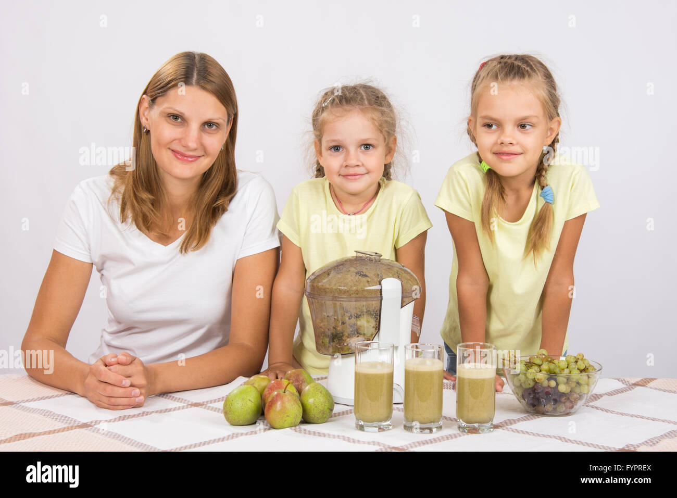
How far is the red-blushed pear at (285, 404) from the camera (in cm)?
139.8
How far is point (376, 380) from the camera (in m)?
1.383
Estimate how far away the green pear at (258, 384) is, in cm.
152.5
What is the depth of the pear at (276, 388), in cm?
146.4
